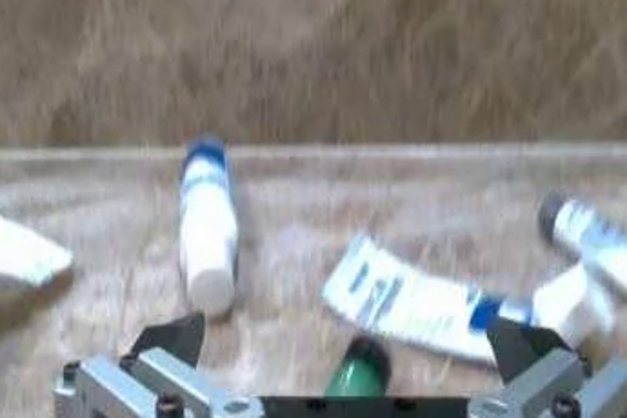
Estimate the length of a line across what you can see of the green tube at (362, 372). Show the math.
True span ≈ 2.4 cm
Opposite edges: (340, 361), (388, 386)
Span in pixels = √((388 - 340)² + (386 - 361)²) = 54 px
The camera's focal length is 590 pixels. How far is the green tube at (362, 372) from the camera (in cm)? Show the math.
Depth = focal length × true span / span in pixels = 590 × 2.4 / 54 = 26.2 cm
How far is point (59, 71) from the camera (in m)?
0.533
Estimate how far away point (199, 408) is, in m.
0.131
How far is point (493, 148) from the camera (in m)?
0.491
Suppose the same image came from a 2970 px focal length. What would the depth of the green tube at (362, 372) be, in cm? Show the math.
Depth = focal length × true span / span in pixels = 2970 × 2.4 / 54 = 132.0 cm
